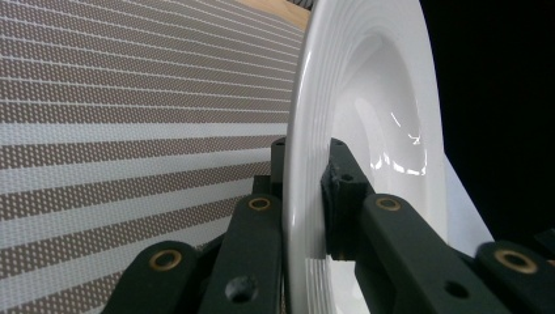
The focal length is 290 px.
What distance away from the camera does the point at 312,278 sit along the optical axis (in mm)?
73

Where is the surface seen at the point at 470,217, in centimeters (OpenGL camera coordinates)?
(31.9, -10.0, -46.6)

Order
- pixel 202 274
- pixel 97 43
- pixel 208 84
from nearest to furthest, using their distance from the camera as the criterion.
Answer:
pixel 202 274, pixel 97 43, pixel 208 84

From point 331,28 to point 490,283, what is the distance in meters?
0.078

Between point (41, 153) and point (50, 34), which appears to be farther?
point (50, 34)

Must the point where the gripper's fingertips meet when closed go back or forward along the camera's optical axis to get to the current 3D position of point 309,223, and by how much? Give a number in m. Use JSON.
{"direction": "back", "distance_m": 0.035}

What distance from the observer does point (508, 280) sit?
53mm

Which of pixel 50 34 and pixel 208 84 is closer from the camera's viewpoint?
pixel 50 34

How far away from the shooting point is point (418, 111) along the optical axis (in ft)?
0.628

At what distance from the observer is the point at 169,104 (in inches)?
7.57

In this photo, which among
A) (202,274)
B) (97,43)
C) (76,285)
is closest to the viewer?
(202,274)

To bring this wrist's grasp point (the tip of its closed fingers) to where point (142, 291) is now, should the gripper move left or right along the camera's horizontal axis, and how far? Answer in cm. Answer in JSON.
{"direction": "left", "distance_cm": 3.4}

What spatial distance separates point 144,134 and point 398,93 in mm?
162

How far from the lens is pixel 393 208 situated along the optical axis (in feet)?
0.238

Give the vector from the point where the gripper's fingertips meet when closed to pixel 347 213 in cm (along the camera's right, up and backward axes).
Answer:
(1.0, -1.4, 3.2)

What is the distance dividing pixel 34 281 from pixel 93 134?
2.91 inches

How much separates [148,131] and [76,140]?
0.125 ft

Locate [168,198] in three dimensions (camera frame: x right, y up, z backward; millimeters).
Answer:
(-63, -24, -164)

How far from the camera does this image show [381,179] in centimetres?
18.3

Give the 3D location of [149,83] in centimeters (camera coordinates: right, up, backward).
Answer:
(-8.6, 5.0, -19.0)

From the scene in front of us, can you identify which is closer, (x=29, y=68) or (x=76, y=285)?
(x=76, y=285)

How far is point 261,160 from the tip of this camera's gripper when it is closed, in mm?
114

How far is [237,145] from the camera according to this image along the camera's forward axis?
0.214 meters

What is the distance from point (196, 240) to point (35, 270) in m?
0.071

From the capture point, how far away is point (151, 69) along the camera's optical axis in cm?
19.5

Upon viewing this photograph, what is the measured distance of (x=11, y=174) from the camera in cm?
12.4

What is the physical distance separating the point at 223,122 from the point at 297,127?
0.148 m
